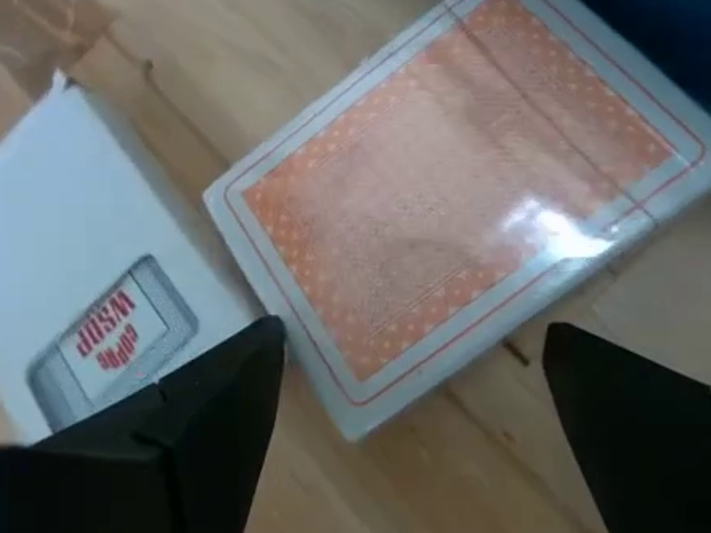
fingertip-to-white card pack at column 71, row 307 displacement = 69mm left, 10mm up, 4mm back.
